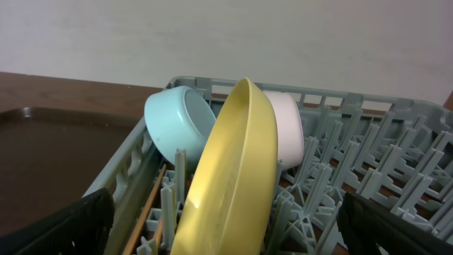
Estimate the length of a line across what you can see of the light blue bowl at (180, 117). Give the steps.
True size: about 9.9 cm
Opposite edges: (162, 155), (190, 88)
Size in pixels = sqrt((190 - 162)^2 + (155 - 88)^2) = 73 px
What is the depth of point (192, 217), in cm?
23.8
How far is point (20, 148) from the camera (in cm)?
36.1
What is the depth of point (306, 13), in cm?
50.9
